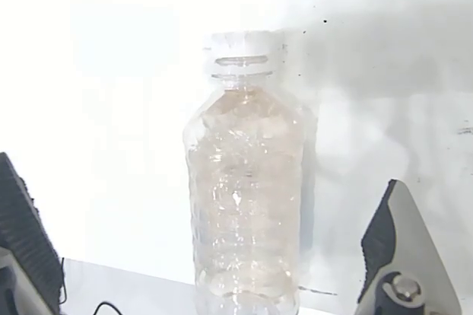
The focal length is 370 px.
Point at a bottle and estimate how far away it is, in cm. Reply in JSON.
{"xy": [244, 141], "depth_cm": 19.2}
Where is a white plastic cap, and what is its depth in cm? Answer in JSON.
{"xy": [251, 60], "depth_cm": 17.8}
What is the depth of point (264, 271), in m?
0.22
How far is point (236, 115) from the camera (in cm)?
19.3
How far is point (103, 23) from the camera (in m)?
0.23
